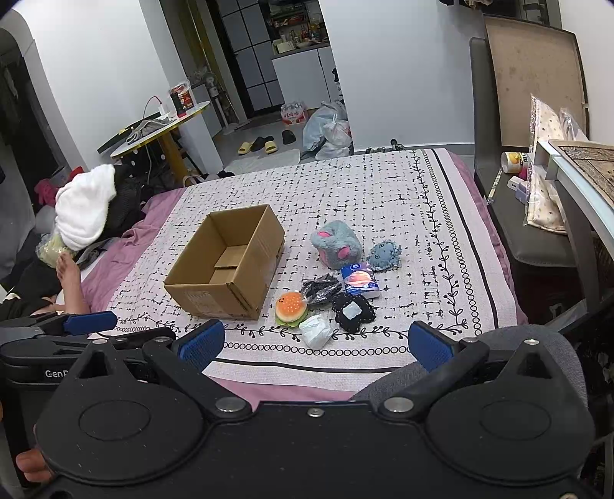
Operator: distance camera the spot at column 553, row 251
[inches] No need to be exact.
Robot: 17 in
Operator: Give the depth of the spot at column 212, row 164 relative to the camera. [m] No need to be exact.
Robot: 2.16 m
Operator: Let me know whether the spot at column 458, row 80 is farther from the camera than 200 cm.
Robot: no
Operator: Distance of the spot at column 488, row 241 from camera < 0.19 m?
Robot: no
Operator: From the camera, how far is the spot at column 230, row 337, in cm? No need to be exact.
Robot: 46 cm
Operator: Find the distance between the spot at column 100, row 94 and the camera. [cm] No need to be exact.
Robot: 132 cm
